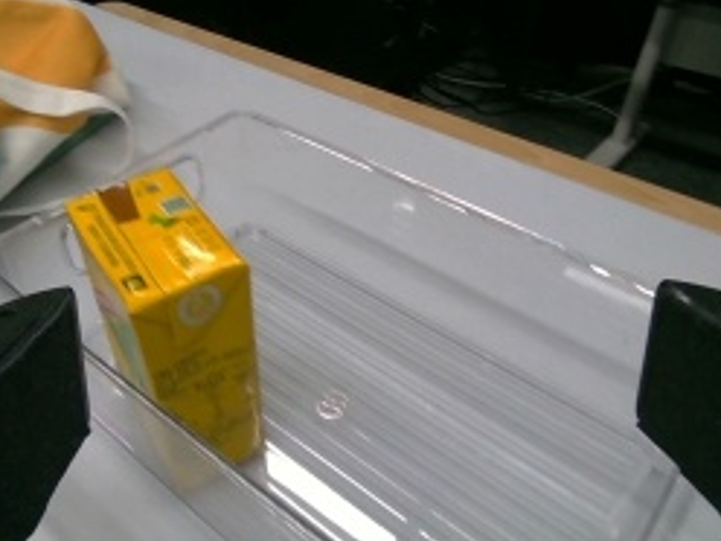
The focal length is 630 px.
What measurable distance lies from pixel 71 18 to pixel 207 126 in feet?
0.592

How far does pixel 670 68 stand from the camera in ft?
6.357

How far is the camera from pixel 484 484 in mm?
270

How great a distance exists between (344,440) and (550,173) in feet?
0.869

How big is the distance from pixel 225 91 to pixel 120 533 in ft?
1.244

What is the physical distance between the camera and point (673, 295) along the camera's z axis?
0.091 m

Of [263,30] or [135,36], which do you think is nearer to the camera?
[135,36]

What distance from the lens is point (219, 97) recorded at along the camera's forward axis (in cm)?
51.3

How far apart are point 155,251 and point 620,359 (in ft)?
0.784

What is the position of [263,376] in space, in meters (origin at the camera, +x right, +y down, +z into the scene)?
(-0.048, 0.052, 0.305)

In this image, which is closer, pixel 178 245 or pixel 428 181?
pixel 178 245

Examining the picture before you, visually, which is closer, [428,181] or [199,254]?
[199,254]

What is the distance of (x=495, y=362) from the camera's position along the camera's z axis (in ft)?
1.052

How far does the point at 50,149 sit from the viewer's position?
1.260 feet

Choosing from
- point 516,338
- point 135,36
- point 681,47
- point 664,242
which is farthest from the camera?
point 681,47

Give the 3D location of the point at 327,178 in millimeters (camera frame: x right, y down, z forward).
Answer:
(-24, -63, 435)

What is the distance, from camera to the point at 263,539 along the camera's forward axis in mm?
230

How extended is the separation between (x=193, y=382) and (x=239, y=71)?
1.326 ft

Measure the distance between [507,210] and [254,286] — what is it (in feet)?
0.573

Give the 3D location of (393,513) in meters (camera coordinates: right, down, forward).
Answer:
(0.013, 0.098, 0.257)

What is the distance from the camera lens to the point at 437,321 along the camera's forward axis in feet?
1.114

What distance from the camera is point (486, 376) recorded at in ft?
1.027

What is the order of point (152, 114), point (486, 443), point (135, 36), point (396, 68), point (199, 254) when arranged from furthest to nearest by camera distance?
point (396, 68) → point (135, 36) → point (152, 114) → point (486, 443) → point (199, 254)
